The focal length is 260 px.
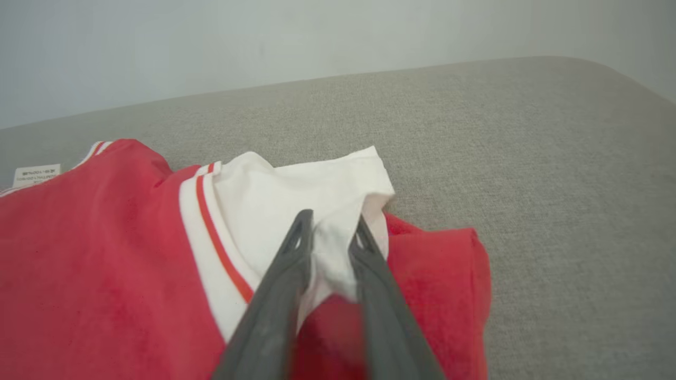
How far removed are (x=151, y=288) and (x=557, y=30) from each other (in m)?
0.633

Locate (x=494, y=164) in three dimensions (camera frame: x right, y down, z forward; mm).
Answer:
(103, -31, 170)

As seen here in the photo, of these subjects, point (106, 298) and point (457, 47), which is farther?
point (457, 47)

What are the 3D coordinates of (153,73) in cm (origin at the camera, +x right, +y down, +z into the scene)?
(-35.0, -25.8, 46.4)

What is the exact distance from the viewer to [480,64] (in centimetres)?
29.8

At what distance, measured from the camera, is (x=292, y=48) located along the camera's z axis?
437 millimetres

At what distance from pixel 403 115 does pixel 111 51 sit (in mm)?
553

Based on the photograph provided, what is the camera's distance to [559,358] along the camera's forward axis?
0.328 feet

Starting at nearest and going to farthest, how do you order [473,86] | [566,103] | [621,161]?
[621,161]
[566,103]
[473,86]

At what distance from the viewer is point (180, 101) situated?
31.2 cm

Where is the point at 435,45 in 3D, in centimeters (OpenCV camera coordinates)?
(16.3, -28.2, 43.0)

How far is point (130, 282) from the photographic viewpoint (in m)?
0.117

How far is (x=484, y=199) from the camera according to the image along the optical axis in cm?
15.2

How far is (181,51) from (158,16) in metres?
0.058

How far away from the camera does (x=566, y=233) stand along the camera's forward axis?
0.438ft

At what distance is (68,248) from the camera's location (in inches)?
5.18

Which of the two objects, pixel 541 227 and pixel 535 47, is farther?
pixel 535 47

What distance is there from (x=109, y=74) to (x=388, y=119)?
567 millimetres

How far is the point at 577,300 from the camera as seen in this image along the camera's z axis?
0.368 feet

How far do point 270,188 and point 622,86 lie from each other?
1.153 ft

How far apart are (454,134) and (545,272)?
0.116 metres

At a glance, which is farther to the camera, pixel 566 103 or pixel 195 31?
pixel 195 31

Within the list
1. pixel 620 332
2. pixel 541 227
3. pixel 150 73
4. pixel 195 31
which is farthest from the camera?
pixel 150 73
